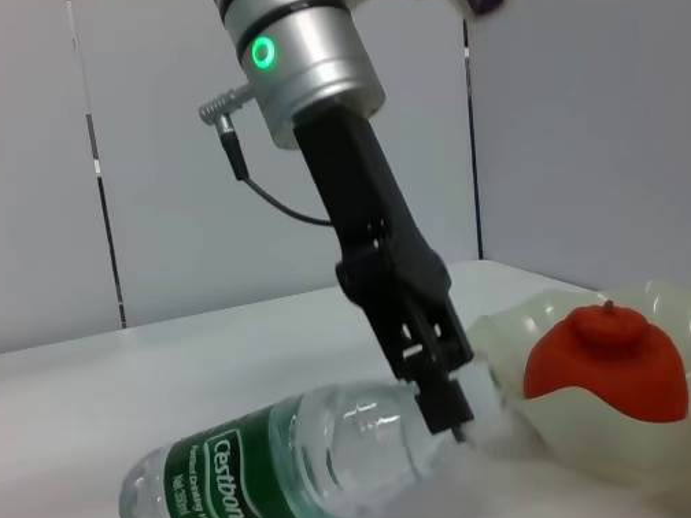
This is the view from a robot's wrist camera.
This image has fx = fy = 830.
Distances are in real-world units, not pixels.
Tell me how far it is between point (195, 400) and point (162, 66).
about 360 mm
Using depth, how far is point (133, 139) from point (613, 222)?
about 460 mm
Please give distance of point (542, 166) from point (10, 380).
about 531 mm
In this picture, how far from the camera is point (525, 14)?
about 799 mm
